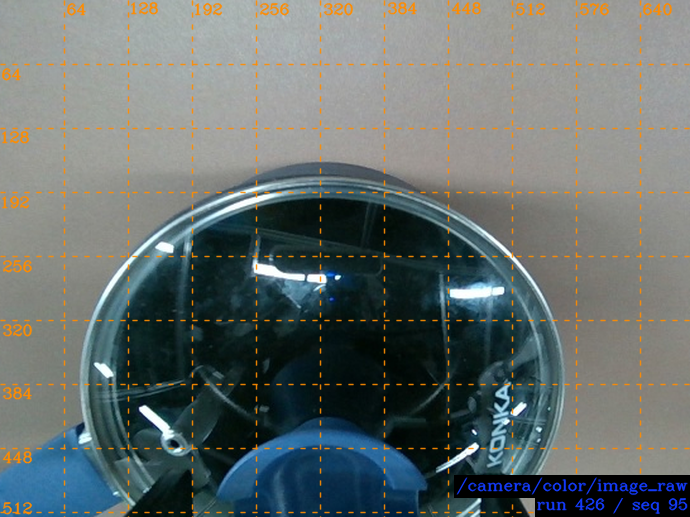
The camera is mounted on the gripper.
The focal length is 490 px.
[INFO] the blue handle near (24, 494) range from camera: 18.8 cm.
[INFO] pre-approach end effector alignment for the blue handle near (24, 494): 12.3 cm left, 1.7 cm down.
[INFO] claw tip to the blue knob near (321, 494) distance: 2.6 cm.
